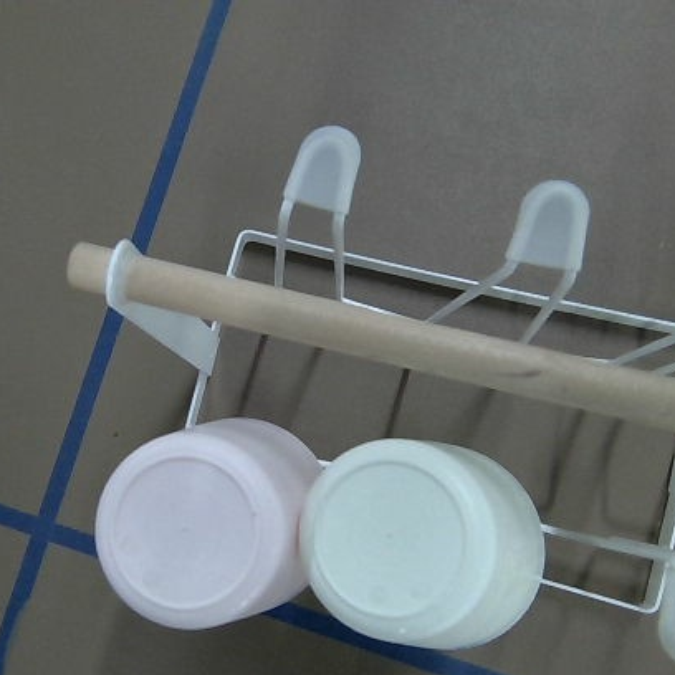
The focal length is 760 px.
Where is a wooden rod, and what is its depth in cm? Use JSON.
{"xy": [669, 404], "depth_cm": 19.5}
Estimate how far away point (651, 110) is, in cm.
37.6
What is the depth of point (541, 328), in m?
0.371
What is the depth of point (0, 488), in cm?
39.5
